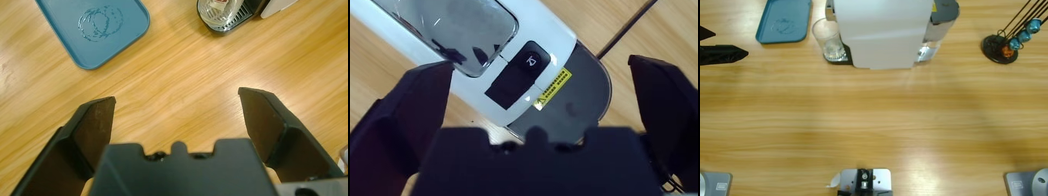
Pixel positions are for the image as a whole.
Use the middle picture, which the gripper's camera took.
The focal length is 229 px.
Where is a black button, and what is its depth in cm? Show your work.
Pixel: (531, 60)
Edges: (520, 61), (541, 61)
Apparent size = 541 - 520 = 21 px
True size ≈ 1.4 cm
Depth = focal length · true size / apparent size = 229 · 1.4 / 21 = 15.3 cm
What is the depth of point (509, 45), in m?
0.148
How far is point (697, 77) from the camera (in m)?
0.403
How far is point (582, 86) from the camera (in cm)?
21.1
